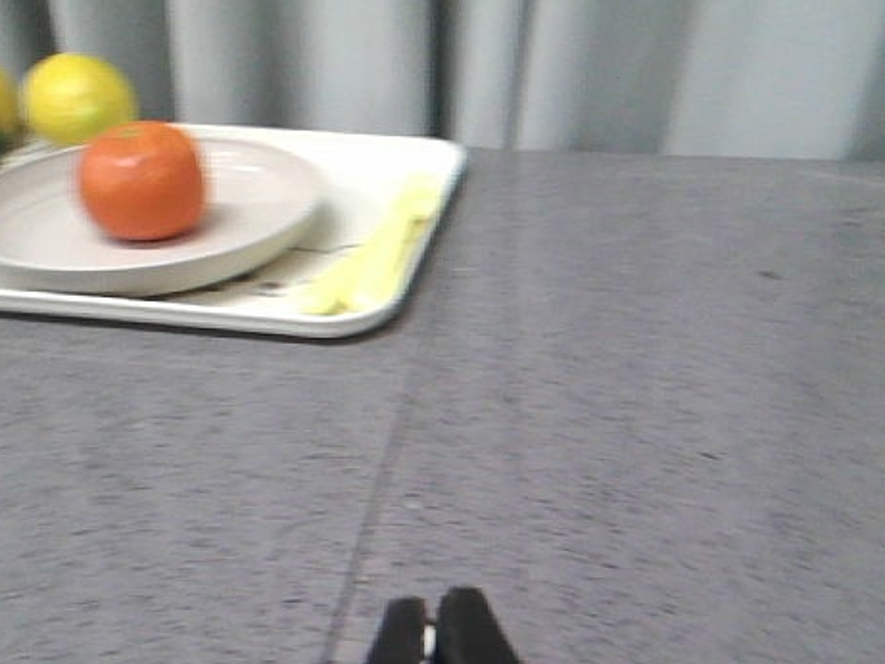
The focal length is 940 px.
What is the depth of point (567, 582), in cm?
31.2
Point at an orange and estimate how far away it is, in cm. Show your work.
Position in the image: (139, 169)
Edge pixels: (79, 181), (204, 181)
Size in the image = 204 − 79 = 125 px
Physical size ≈ 6.3 cm
Depth = focal length × physical size ÷ size in the image = 940 × 6.3 ÷ 125 = 47.4 cm
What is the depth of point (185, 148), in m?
0.51
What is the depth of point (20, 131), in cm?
65.9
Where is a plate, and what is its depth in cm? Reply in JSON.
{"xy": [20, 219], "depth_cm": 54.9}
